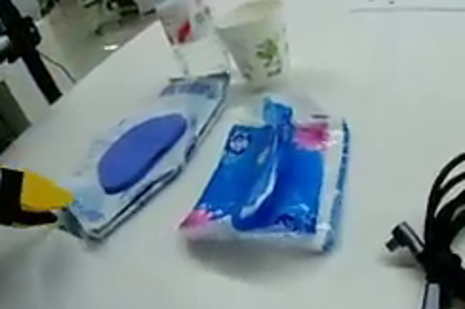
the paper cup at <254, 29> width across - 5.9 cm
distance the paper cup at <254, 29> to the blue disc at <134, 153> - 16.7 cm
the blue disc at <134, 153> camera range - 37.1 cm
